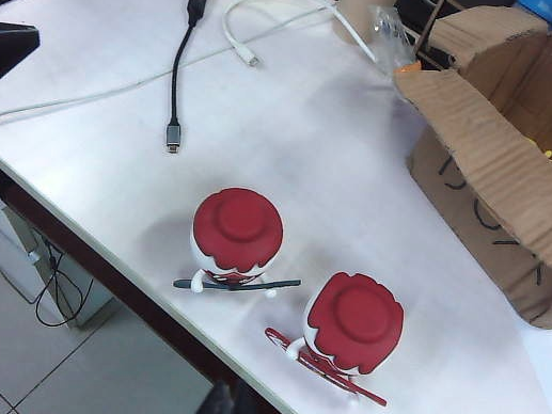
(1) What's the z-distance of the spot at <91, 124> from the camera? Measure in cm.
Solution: Roughly 44.5 cm.
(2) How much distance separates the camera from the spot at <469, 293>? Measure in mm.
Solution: Roughly 417 mm.
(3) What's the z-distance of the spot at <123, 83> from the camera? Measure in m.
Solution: Roughly 0.477 m.
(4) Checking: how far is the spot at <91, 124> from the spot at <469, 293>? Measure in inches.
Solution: Roughly 14.5 in.
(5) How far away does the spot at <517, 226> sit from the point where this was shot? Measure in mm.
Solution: Roughly 304 mm.
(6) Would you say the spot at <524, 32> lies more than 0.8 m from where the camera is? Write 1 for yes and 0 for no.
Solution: 0
